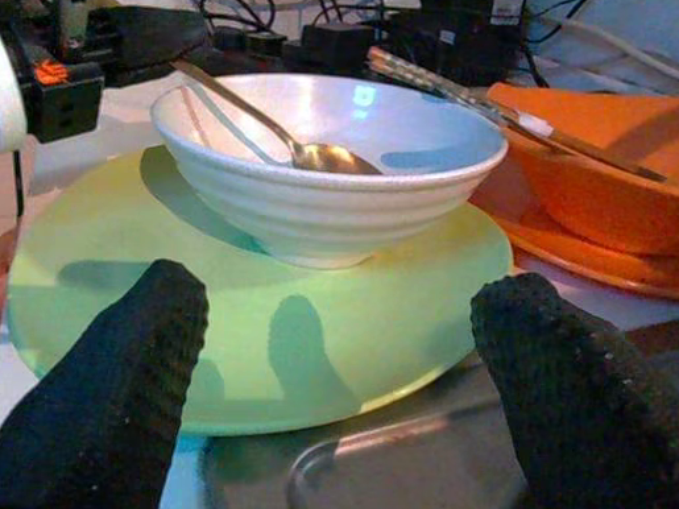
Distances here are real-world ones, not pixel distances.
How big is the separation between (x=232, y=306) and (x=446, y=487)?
10.5cm

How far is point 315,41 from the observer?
487 mm

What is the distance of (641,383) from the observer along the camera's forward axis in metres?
0.070

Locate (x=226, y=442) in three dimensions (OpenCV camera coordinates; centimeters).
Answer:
(-3.7, 6.0, 16.7)

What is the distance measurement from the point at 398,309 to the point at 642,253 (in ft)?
0.486

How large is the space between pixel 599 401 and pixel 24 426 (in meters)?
0.072

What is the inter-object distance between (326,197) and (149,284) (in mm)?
95

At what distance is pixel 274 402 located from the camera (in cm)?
17.6

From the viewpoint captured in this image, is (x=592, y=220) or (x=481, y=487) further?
(x=592, y=220)

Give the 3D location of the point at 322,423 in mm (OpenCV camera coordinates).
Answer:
(-6, 55, 171)

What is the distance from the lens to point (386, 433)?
0.585 ft

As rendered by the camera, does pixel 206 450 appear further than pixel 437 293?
No

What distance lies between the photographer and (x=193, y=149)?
0.186 m

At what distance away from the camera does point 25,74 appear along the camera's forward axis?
200 mm

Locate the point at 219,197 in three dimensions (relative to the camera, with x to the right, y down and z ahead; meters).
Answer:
(-0.046, -0.022, 0.198)

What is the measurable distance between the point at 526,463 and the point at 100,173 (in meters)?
0.265

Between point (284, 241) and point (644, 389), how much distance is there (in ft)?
0.526

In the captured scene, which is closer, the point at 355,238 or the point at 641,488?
the point at 641,488

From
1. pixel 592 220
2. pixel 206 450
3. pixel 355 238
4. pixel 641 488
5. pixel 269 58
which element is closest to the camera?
pixel 641 488

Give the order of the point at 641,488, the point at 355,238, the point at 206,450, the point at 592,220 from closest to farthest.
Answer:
1. the point at 641,488
2. the point at 206,450
3. the point at 355,238
4. the point at 592,220

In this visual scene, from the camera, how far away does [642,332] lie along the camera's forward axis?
0.244 m

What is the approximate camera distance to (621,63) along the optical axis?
0.528 meters

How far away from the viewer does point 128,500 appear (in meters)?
0.065
